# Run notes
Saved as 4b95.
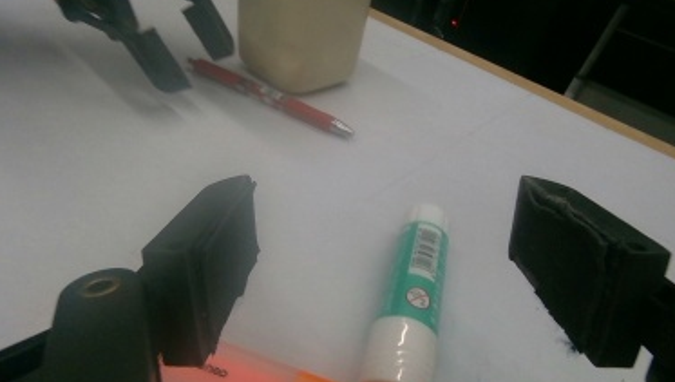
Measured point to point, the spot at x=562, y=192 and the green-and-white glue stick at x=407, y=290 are 8.1 centimeters apart.
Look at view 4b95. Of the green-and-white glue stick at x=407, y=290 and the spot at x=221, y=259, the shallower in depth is the spot at x=221, y=259.
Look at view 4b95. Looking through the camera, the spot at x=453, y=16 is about 187.3 centimeters away.
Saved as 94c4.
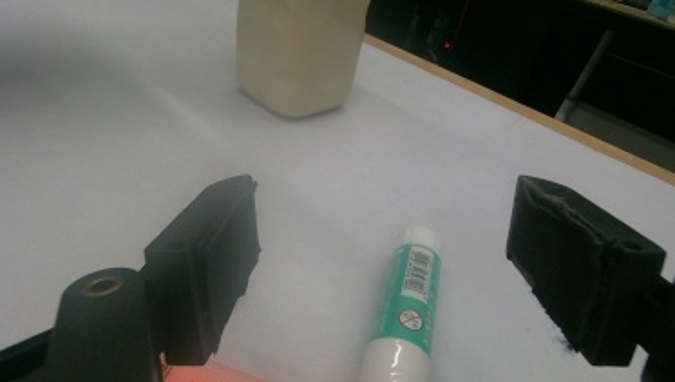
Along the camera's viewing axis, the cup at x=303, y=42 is 27.6 centimeters out.
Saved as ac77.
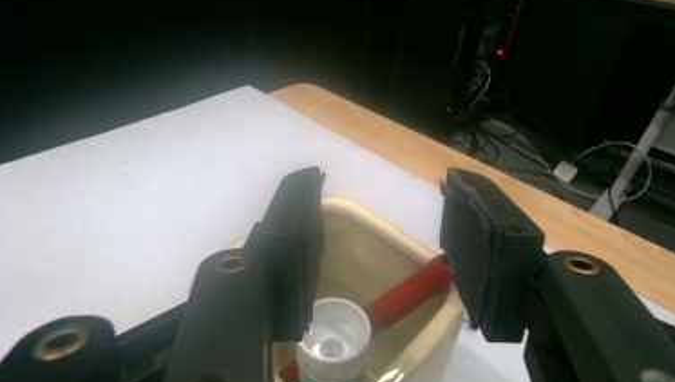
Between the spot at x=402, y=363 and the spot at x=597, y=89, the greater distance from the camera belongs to the spot at x=597, y=89.
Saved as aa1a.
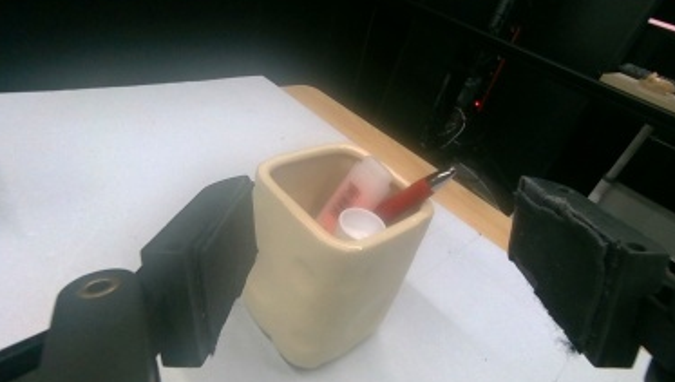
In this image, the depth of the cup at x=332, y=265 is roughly 18.1 centimeters.
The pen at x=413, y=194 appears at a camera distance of 21.4 centimeters.
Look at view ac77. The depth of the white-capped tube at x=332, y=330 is 13.4 centimeters.
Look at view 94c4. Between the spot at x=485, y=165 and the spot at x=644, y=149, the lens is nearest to the spot at x=485, y=165.
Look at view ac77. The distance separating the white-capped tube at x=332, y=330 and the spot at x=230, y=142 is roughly 31.7 centimeters.
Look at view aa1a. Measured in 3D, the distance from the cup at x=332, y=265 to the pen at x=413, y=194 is 6.4 centimeters.
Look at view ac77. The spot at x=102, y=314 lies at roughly 25.2 centimeters from the camera.
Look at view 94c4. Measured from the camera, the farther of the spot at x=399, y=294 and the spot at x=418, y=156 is the spot at x=418, y=156.
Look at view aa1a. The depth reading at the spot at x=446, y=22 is 110.0 centimeters.
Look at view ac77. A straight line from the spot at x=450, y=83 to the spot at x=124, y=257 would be 147.6 centimeters long.
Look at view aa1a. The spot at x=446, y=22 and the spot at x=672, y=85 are 61.3 centimeters apart.
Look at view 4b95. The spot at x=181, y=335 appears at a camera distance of 7.0 centimeters.
